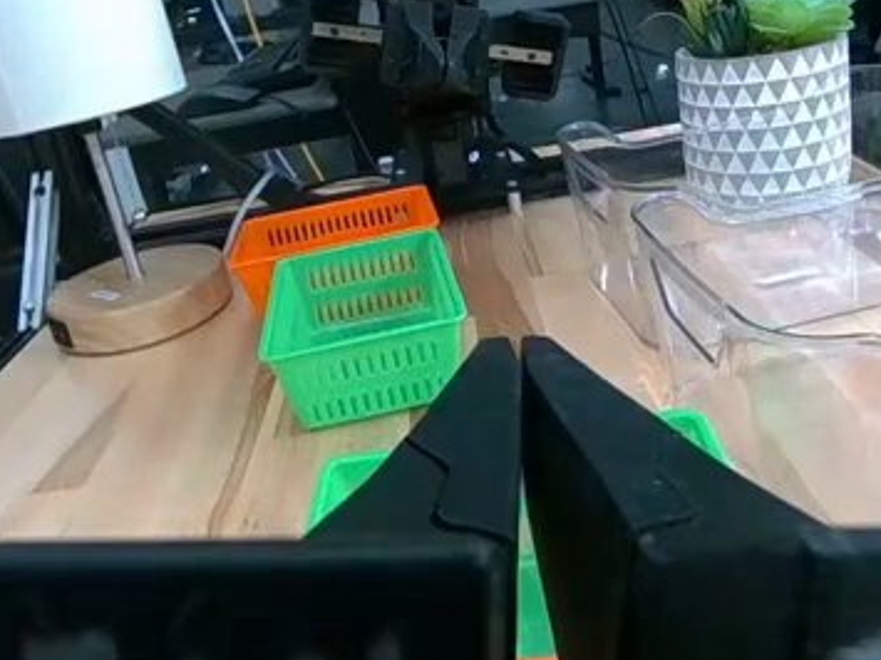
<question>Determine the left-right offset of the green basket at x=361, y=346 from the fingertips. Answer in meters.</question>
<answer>0.057 meters to the left</answer>
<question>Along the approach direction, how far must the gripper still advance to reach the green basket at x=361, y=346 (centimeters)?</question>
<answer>approximately 30.3 centimeters</answer>
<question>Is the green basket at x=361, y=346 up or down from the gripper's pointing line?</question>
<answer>down</answer>
